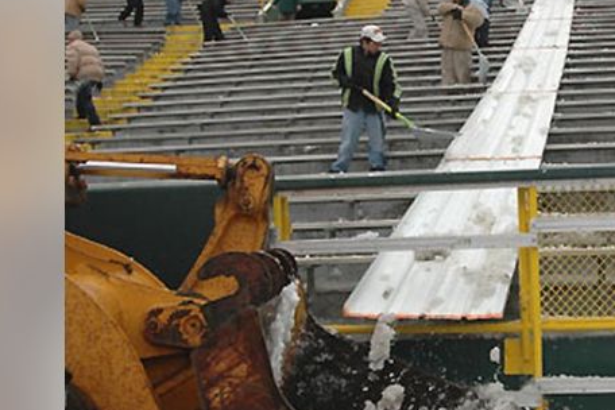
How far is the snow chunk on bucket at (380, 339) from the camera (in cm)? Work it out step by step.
Edge pixels: (387, 314), (376, 370)
True size ≈ 19.2 cm
Apparent size = √((387 − 376)² + (370 − 314)²) = 57 px
Focal length ≈ 1000 px
Distance from the camera = focal length × true size / apparent size = 1000 × 19.2 / 57 = 336.8 cm
